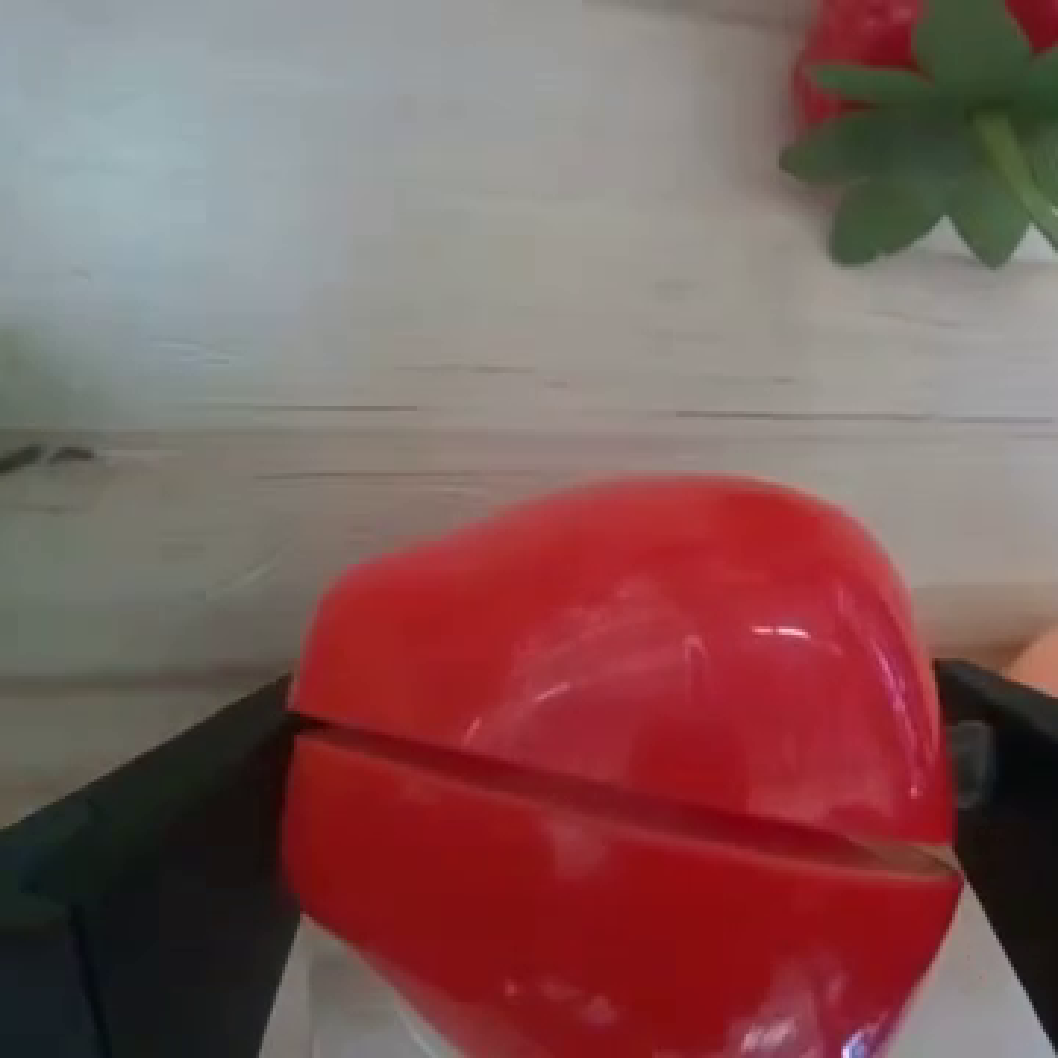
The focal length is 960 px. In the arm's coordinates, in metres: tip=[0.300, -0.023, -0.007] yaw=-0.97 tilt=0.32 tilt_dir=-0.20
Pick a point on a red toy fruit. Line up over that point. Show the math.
Red toy fruit: pixel (621, 747)
Going straight down, the gripper lands at: (630, 698)
Error right in the image ≈ -0.012 m
Error up in the image ≈ 0.007 m (measured in the arm's xy plane; from this camera angle, the point appears below the landing spot)
Image right, in the arm's axes = (cos(yaw), sin(yaw)) = (cos(-0.97), sin(-0.97)) = (0.565, -0.825)
Image up, in the arm's axes = (-sin(yaw), cos(yaw)) = (0.825, 0.565)
Move = error right × image right + error up × image up = -0.012 × (0.565, -0.825) + 0.007 × (0.825, 0.565) = (-0.001, 0.014) m
Goal = tip + move = (0.300, -0.023) + (-0.001, 0.014) = (0.299, -0.009) m
Distance to move = √((-0.001)² + 0.014²) = 0.014 m
Lined up to begin with (within 0.02 m)? 0.014 < 0.02, so yes
